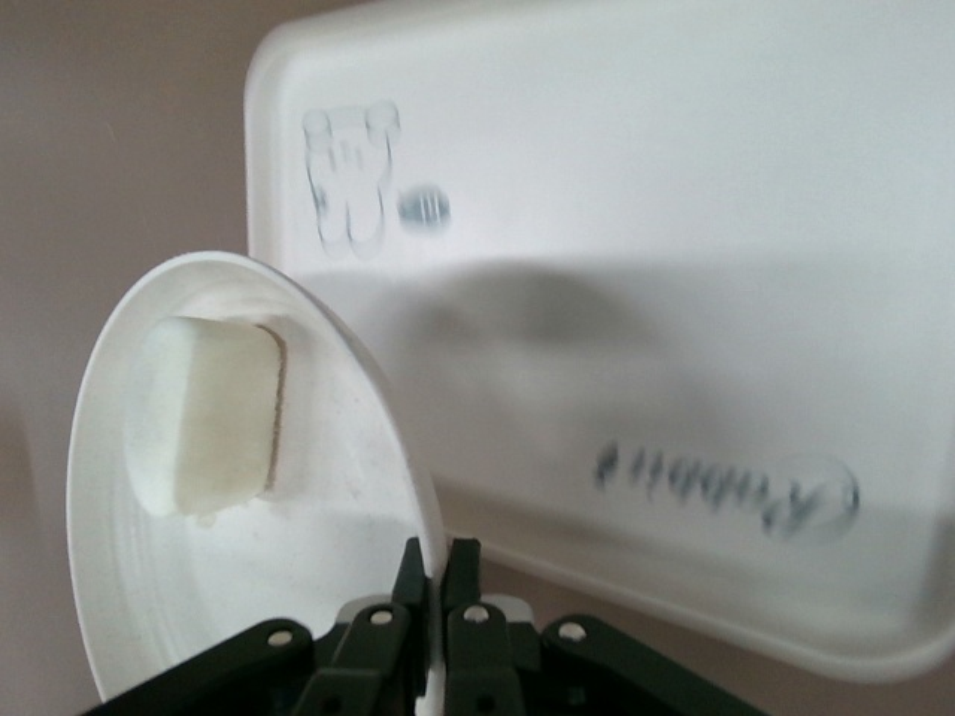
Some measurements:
How far away from the viewer does the tray at pixel [642, 224] sit in centimeters?
About 20.4 cm.
What gripper opening do I need for the bun at pixel [202, 410] in centimeters?
roughly 4.9 cm
Tell me the distance from the viewpoint to the plate at pixel [224, 598]. Answer in centimeters.
About 21.9 cm.
